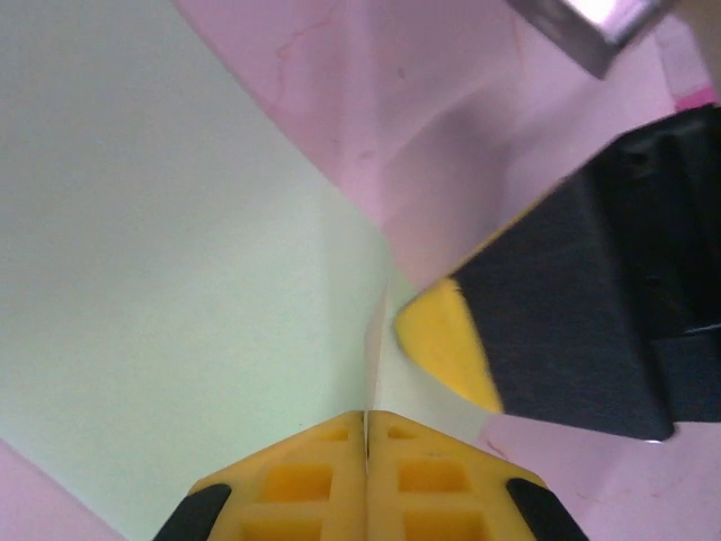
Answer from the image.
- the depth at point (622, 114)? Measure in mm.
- Maybe 209mm.
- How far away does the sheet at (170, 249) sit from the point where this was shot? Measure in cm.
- 11.5cm or so.
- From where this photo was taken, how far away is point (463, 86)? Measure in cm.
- Looks like 16.8cm.
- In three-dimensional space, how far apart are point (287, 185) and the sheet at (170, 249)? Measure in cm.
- Close to 3.8cm.
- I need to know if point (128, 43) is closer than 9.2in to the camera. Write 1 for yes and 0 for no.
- 1
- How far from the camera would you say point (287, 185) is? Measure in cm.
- 13.1cm or so.
